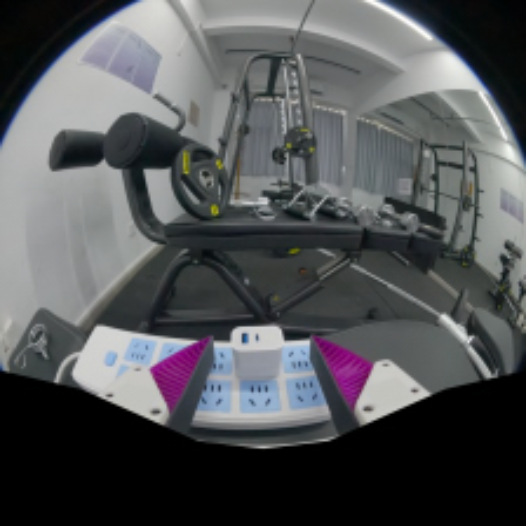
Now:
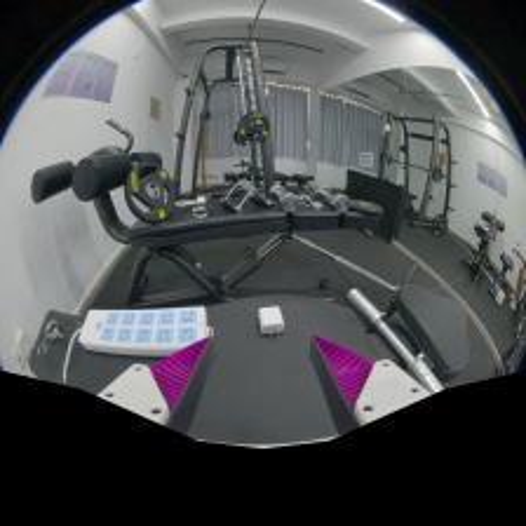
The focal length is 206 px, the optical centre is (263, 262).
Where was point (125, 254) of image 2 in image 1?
[152, 260]
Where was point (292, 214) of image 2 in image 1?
[367, 230]
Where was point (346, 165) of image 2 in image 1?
[379, 193]
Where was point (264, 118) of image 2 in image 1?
[312, 133]
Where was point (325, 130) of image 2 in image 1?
[360, 156]
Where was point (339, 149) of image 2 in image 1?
[373, 176]
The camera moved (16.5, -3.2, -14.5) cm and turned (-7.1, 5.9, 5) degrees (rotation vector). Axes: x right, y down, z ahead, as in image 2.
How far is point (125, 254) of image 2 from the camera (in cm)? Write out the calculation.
In image 1: (152, 260)
Lens distortion: too large to triangulate
Depth ≈ 164.7 cm
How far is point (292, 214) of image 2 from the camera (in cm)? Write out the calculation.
In image 1: (367, 230)
Lens distortion: too large to triangulate
Depth ≈ 80.7 cm
